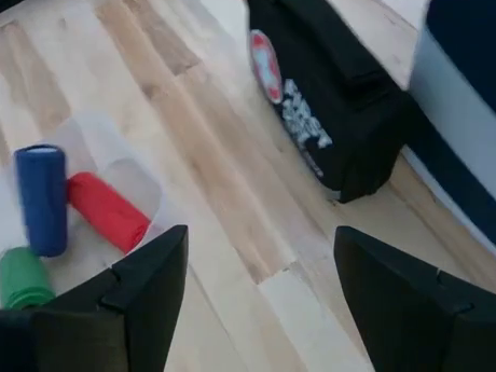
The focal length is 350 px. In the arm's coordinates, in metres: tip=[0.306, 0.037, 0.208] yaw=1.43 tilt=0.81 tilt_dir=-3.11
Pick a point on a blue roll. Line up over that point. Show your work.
Blue roll: pixel (40, 160)
Where the gripper would land: (286, 305)
Error right in the picture ≈ -0.199 m
Error up in the picture ≈ 0.112 m
Picture right, in the arm's axes = (cos(yaw), sin(yaw)) = (cos(1.43), sin(1.43)) = (0.140, 0.990)
Picture up, in the arm's axes = (-sin(yaw), cos(yaw)) = (-0.990, 0.140)
Move = error right · picture right + error up · picture up = -0.199 · (0.140, 0.990) + 0.112 · (-0.990, 0.140) = (-0.139, -0.181) m
Goal = tip + move = (0.306, 0.037) + (-0.139, -0.181) = (0.167, -0.144) m
Distance to move = √((-0.139)² + (-0.181)²) = 0.228 m
Lined up before moving (within 0.02 m)? 0.228 ≥ 0.02, so no
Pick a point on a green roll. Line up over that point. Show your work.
Green roll: pixel (26, 291)
Where the gripper would land: (286, 305)
Error right in the picture ≈ -0.190 m
Error up in the picture ≈ 0.004 m
Picture right, in the arm's axes = (cos(yaw), sin(yaw)) = (cos(1.43), sin(1.43)) = (0.140, 0.990)
Picture up, in the arm's axes = (-sin(yaw), cos(yaw)) = (-0.990, 0.140)
Move = error right · picture right + error up · picture up = -0.190 · (0.140, 0.990) + 0.004 · (-0.990, 0.140) = (-0.031, -0.188) m
Goal = tip + move = (0.306, 0.037) + (-0.031, -0.188) = (0.275, -0.151) m
Distance to move = √((-0.031)² + (-0.188)²) = 0.191 m
Lined up before moving (within 0.02 m)? 0.191 ≥ 0.02, so no
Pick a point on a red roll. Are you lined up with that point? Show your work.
Red roll: pixel (114, 217)
Where the gripper would land: (286, 305)
Error right in the picture ≈ -0.150 m
Error up in the picture ≈ 0.075 m
Picture right, in the arm's axes = (cos(yaw), sin(yaw)) = (cos(1.43), sin(1.43)) = (0.140, 0.990)
Picture up, in the arm's axes = (-sin(yaw), cos(yaw)) = (-0.990, 0.140)
Move = error right · picture right + error up · picture up = -0.150 · (0.140, 0.990) + 0.075 · (-0.990, 0.140) = (-0.095, -0.138) m
Goal = tip + move = (0.306, 0.037) + (-0.095, -0.138) = (0.211, -0.101) m
Distance to move = √((-0.095)² + (-0.138)²) = 0.168 m
Lined up (within 0.02 m)? 0.168 ≥ 0.02, so no
